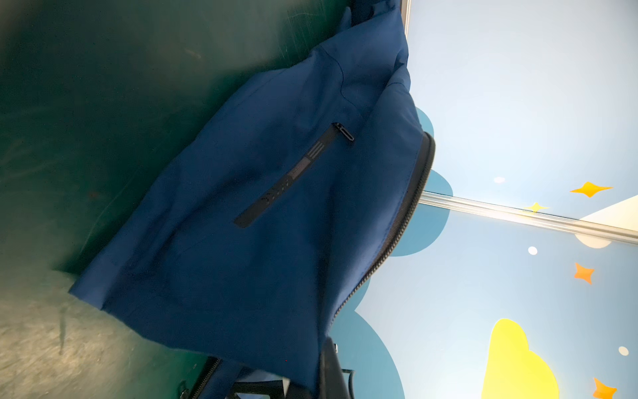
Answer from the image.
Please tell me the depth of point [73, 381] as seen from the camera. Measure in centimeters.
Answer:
13.3cm
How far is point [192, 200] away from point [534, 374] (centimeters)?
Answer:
91.5cm
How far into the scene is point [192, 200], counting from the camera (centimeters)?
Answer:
16.5cm
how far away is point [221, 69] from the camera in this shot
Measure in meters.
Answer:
0.178m
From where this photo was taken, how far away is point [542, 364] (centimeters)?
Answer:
60.6cm
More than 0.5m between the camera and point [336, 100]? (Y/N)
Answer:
N
